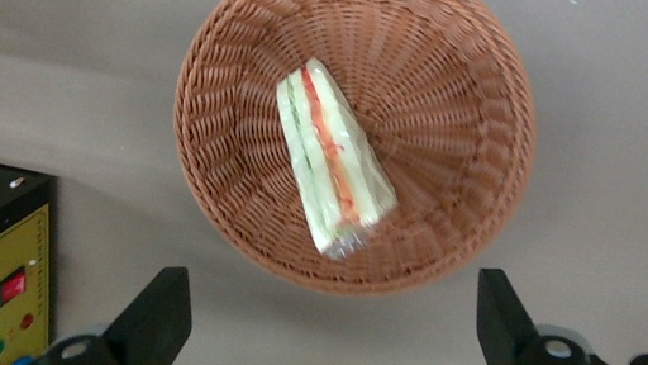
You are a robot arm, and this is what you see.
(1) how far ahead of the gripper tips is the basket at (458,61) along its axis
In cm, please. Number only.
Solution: 27.2
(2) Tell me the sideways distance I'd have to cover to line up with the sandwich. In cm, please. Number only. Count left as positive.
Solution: 2.0
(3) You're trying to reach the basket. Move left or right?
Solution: right
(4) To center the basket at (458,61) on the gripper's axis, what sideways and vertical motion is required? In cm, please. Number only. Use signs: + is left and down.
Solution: (-8.6, -5.7)
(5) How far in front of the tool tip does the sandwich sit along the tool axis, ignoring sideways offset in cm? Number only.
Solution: 20.2
